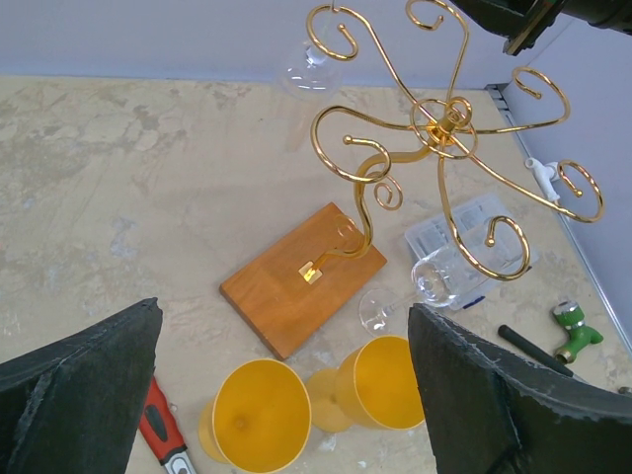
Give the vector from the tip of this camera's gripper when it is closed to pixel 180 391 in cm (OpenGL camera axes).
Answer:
(-14.2, -14.8, -32.2)

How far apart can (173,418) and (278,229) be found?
0.276 m

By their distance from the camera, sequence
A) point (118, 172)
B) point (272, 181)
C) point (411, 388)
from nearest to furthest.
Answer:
point (411, 388) < point (118, 172) < point (272, 181)

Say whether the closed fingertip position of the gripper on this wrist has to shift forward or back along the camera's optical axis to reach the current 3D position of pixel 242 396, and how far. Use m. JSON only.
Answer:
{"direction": "forward", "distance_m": 0.253}

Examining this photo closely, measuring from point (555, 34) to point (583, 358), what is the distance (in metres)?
0.626

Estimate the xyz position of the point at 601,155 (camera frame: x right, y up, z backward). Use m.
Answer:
(0.535, 0.153, -0.799)

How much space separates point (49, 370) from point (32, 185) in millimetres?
537

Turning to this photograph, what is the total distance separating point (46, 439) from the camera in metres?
0.079

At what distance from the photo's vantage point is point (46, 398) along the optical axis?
7.9 centimetres

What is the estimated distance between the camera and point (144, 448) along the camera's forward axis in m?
0.432

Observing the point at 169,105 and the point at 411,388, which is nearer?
the point at 411,388

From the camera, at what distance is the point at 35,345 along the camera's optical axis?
444 mm

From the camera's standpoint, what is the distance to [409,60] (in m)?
0.799

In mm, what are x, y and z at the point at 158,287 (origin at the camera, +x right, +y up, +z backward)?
(-193, -62, -513)

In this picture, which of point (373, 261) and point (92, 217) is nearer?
point (92, 217)

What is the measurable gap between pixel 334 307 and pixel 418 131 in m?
0.301

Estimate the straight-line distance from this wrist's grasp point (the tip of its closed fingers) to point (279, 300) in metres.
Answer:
0.392

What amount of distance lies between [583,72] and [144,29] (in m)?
0.785

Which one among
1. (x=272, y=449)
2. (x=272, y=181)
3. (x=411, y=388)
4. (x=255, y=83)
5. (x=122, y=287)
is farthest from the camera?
(x=255, y=83)

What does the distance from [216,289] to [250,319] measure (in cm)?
6.1

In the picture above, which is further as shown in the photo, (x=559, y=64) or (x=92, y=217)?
(x=559, y=64)

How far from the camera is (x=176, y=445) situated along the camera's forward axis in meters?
0.433

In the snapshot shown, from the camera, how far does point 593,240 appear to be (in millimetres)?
826

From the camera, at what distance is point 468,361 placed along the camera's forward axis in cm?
9.5

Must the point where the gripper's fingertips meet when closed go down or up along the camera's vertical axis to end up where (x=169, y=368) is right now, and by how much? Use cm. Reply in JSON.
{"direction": "down", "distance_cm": 12.4}

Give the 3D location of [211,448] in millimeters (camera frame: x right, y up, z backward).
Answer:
(-112, -227, -447)

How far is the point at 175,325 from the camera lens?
19.67 inches
